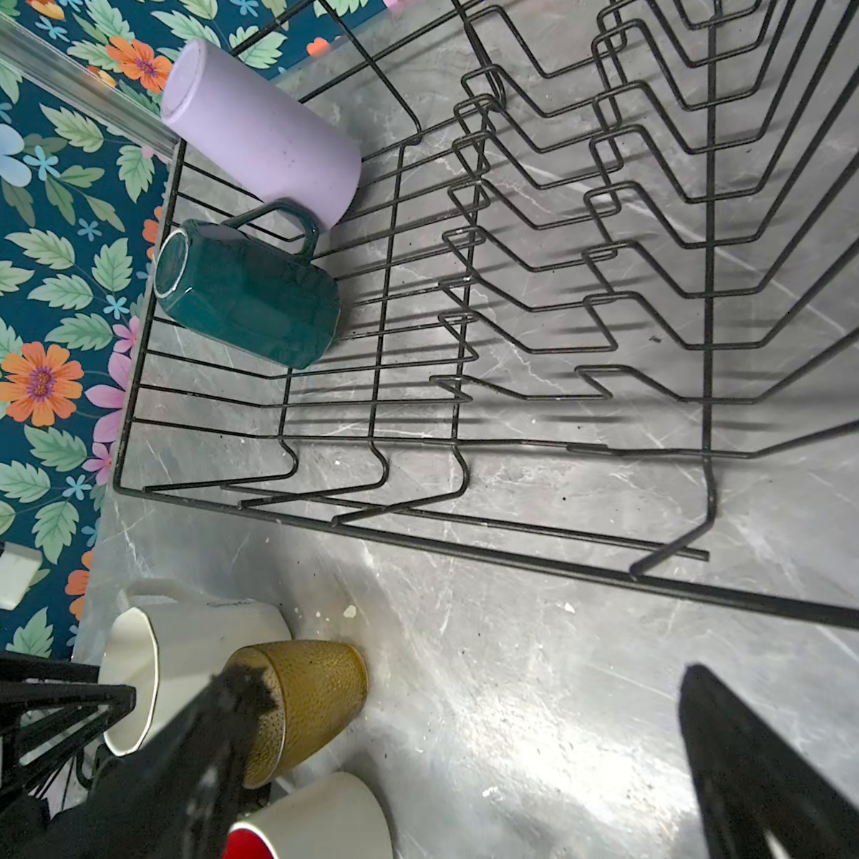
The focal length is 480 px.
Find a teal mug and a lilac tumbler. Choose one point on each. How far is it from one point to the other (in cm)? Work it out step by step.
Teal mug: pixel (250, 293), depth ≈ 33.5 cm
Lilac tumbler: pixel (268, 141), depth ≈ 35.2 cm
Offset across the image ≈ 10.9 cm
Depth offset = 35.2 − 33.5 = 1.7 cm
Distance = √(offset across the image² + depth offset²) = √(10.9² + 1.7²) = 11.0 cm
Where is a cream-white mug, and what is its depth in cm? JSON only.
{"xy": [173, 642], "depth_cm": 31.3}
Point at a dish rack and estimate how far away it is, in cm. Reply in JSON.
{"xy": [612, 252], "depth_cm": 29.5}
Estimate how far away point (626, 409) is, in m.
0.278
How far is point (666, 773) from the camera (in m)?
0.237
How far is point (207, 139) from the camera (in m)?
0.338
